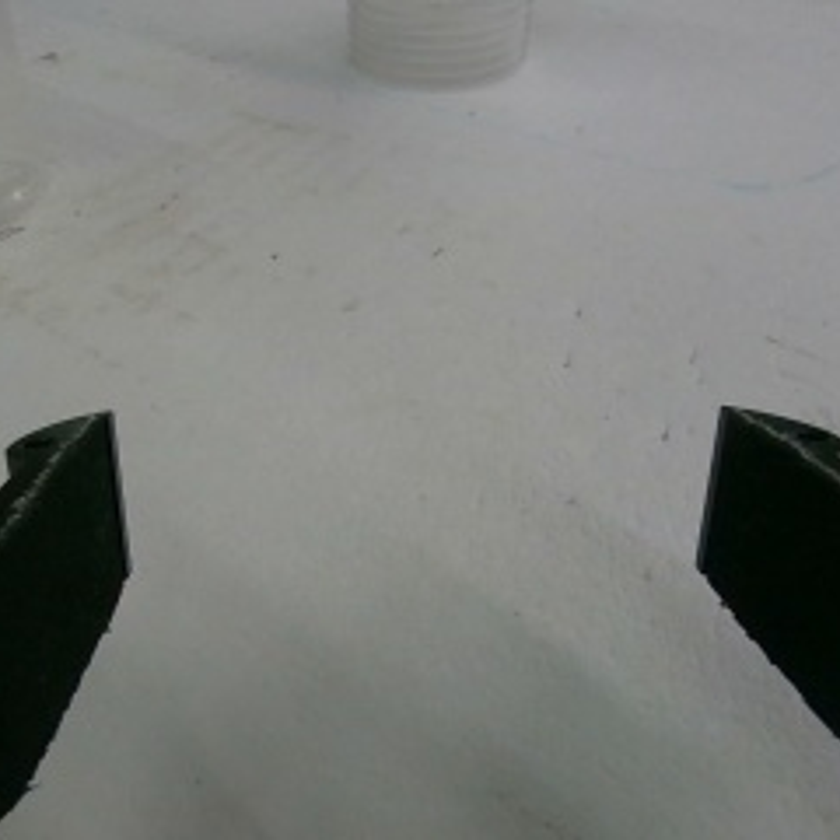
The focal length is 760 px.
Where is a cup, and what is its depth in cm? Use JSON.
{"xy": [428, 43], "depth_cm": 27.1}
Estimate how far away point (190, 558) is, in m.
0.14
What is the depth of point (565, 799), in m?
0.11
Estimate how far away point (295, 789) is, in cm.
11.1
